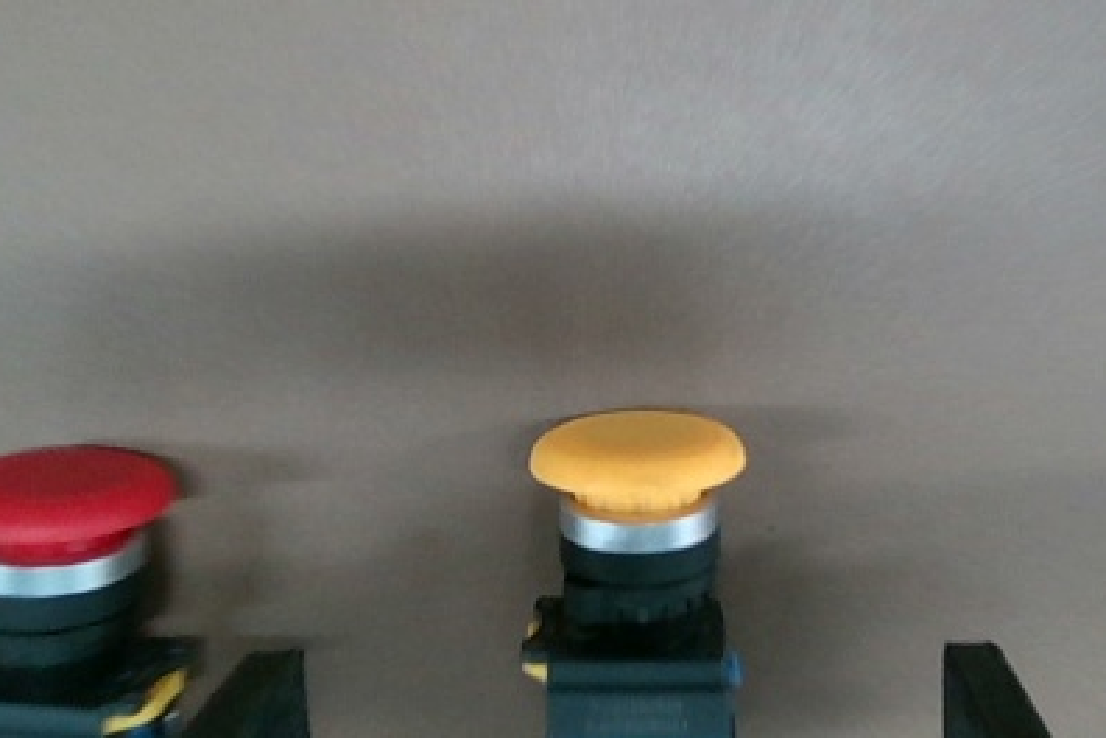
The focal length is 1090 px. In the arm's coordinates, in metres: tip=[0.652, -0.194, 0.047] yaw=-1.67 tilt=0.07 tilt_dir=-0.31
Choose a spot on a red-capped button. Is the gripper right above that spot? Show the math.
Red-capped button: pixel (51, 574)
Spot straight below the gripper: (632, 602)
Offset right in the picture ≈ -0.102 m
Offset up in the picture ≈ 0.006 m
Picture right, in the arm's axes = (cos(yaw), sin(yaw)) = (cos(-1.67), sin(-1.67)) = (-0.099, -0.995)
Picture up, in the arm's axes = (-sin(yaw), cos(yaw)) = (0.995, -0.099)
Move = offset right * picture right + offset up * picture up = -0.102 * (-0.099, -0.995) + 0.006 * (0.995, -0.099) = (0.016, 0.101) m
Target = tip + move = (0.652, -0.194) + (0.016, 0.101) = (0.668, -0.093) m
Distance to move = sqrt(0.016^2 + 0.101^2) = 0.102 m
Lined up (within 0.02 m)? 0.102 >= 0.02, so no
